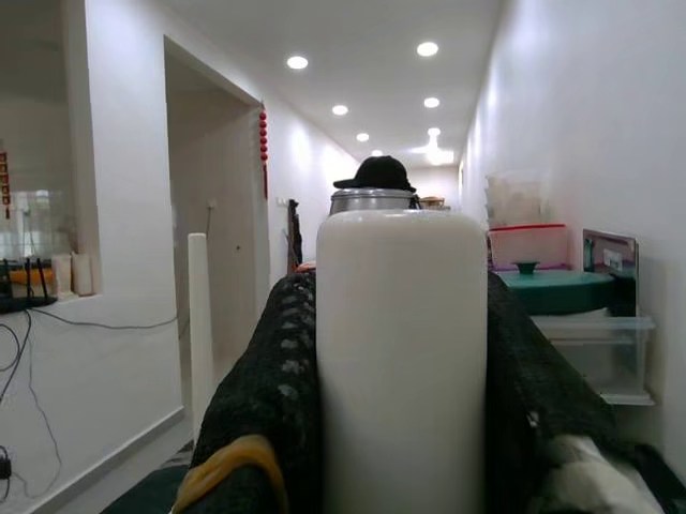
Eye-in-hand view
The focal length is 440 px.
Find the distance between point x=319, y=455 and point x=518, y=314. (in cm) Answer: ~4.2 cm
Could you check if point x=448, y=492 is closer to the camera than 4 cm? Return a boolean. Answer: false
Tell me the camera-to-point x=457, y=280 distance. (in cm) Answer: ~6.5 cm
